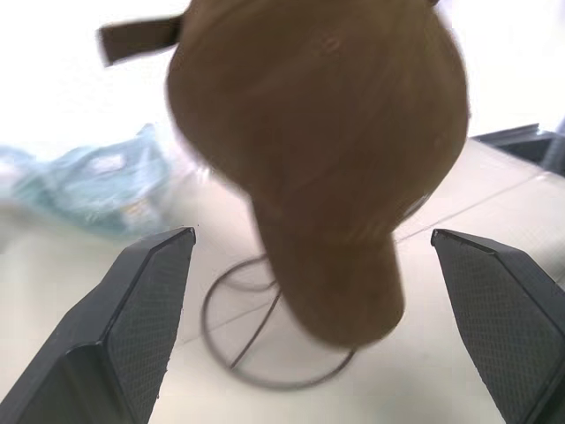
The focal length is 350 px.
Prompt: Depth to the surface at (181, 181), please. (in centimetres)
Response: Approx. 45.3cm.

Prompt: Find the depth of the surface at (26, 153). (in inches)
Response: Approx. 18.4in.

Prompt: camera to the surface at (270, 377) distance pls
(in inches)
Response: Approx. 11.3in.

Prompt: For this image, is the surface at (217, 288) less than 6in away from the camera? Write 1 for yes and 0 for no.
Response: 0

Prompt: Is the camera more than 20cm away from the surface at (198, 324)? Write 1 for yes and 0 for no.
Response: 1

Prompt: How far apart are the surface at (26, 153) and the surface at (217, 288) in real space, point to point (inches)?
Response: Approx. 13.4in.

